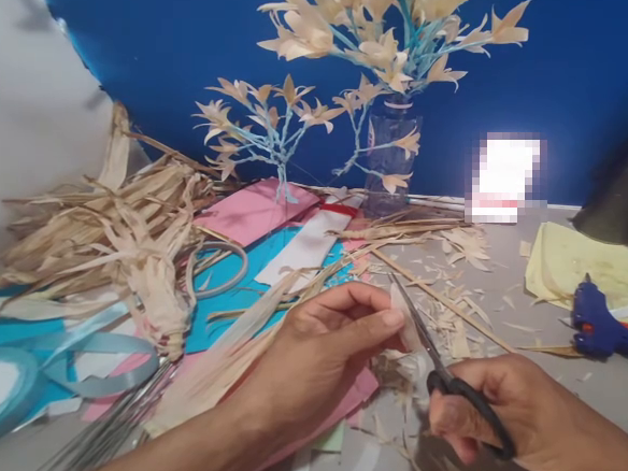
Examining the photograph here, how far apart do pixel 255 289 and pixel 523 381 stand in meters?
0.275

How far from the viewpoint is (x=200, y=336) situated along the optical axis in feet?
1.185

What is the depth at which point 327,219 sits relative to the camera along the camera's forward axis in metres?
0.468

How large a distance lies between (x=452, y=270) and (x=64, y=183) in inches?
18.77

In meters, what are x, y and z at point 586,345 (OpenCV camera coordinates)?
(0.259, 0.141, 0.304)

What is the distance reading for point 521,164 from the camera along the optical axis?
40.4 centimetres

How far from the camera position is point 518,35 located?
23.1 centimetres

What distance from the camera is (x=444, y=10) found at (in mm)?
217

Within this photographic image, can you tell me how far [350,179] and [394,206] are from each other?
3.57 inches

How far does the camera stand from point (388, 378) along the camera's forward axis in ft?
1.048

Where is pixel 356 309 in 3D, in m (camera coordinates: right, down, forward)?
(0.034, 0.073, 0.270)

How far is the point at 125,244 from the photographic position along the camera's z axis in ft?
1.249

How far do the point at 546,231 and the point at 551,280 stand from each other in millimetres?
110

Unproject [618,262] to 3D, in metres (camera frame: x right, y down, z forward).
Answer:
(0.394, 0.051, 0.388)

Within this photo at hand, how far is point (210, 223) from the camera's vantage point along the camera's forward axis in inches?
18.14

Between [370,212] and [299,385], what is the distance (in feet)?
1.084

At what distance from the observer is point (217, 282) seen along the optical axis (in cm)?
41.5

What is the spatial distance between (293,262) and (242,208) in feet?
0.416
